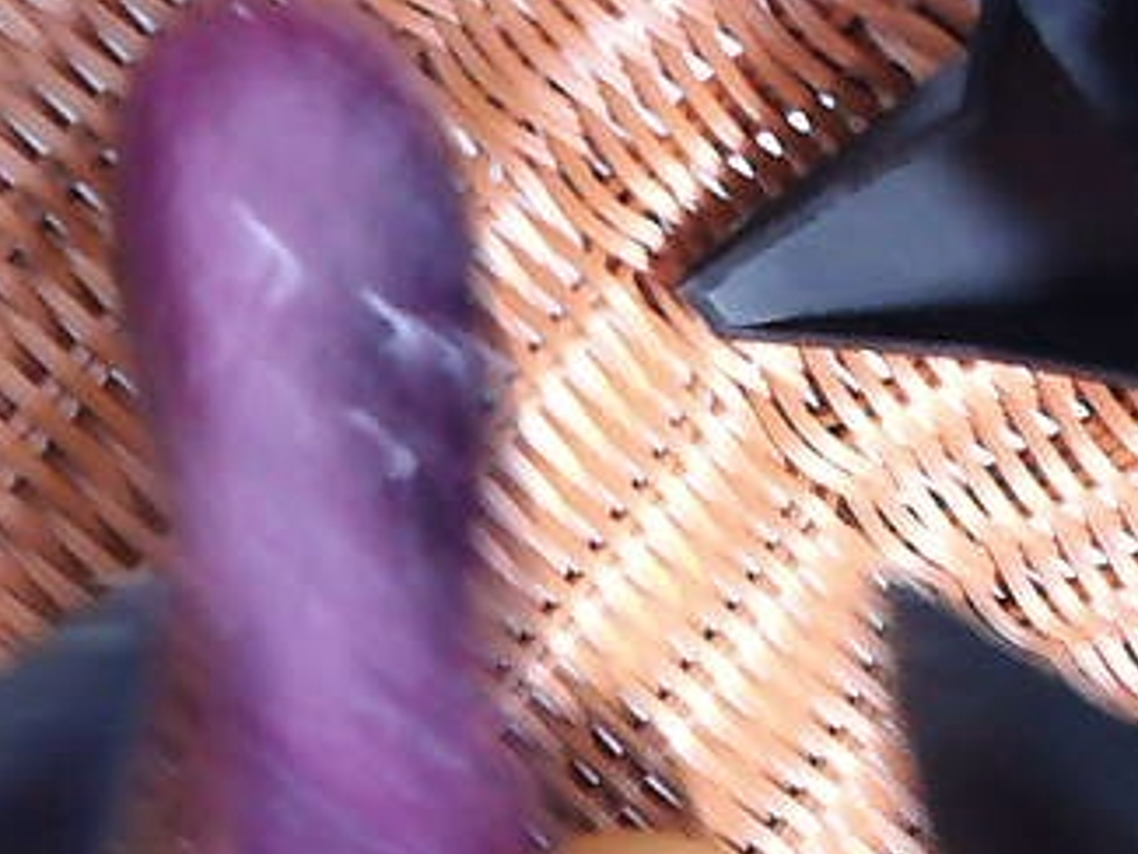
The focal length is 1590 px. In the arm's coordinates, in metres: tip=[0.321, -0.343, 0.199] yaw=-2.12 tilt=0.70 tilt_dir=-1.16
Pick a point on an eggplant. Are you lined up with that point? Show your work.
Eggplant: at (306, 512)
Going straight down, the gripper lands at: (510, 627)
Offset right in the picture ≈ -0.019 m
Offset up in the picture ≈ 0.010 m
Picture right, in the arm's axes = (cos(yaw), sin(yaw)) = (cos(-2.12), sin(-2.12)) = (-0.522, -0.853)
Picture up, in the arm's axes = (-sin(yaw), cos(yaw)) = (0.853, -0.522)
Move = offset right × picture right + offset up × picture up = -0.019 × (-0.522, -0.853) + 0.010 × (0.853, -0.522) = (0.018, 0.011) m
Goal = tip + move = (0.321, -0.343) + (0.018, 0.011) = (0.339, -0.332) m
Length of the move = √(0.018² + 0.011²) = 0.021 m
Lined up (within 0.02 m)? 0.021 ≥ 0.02, so no
